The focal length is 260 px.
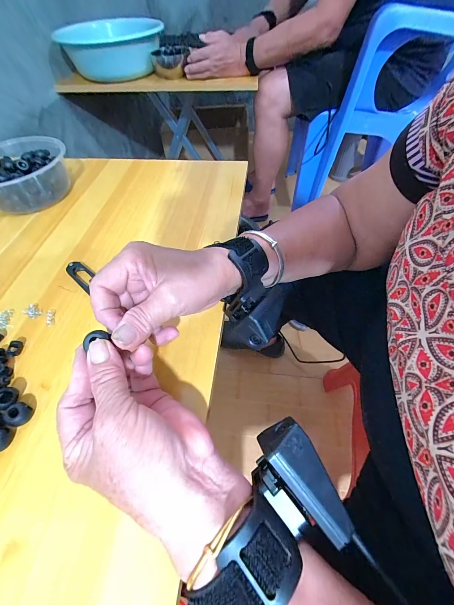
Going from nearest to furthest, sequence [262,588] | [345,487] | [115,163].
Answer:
[262,588]
[115,163]
[345,487]

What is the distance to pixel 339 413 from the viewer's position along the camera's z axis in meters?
0.66

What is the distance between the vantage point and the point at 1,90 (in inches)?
21.06

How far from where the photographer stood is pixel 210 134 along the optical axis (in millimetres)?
1037

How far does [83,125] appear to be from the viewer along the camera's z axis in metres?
0.78

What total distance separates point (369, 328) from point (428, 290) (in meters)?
0.23

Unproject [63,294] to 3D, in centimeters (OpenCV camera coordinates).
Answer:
(-17.7, -0.9, 27.9)

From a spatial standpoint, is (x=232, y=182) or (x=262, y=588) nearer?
(x=262, y=588)

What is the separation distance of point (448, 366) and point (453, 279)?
5.1cm

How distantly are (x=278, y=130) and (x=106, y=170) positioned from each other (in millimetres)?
553

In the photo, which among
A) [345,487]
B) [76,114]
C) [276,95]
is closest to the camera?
[345,487]

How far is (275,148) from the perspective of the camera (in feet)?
2.60

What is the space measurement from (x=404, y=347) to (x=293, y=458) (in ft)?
0.34

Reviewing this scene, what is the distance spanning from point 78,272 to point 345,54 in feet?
2.53

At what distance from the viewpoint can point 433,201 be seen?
0.555 feet

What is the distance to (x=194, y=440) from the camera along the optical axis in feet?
0.51

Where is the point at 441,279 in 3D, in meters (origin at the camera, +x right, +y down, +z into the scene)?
(0.132, -0.014, 0.158)

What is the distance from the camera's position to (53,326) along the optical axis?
0.839 ft

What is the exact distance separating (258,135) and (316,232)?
0.63 metres

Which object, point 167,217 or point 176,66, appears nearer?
point 167,217

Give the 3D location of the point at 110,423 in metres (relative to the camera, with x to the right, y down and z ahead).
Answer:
(-0.061, 0.064, 0.135)

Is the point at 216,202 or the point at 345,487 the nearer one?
the point at 216,202

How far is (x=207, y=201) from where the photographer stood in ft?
1.21
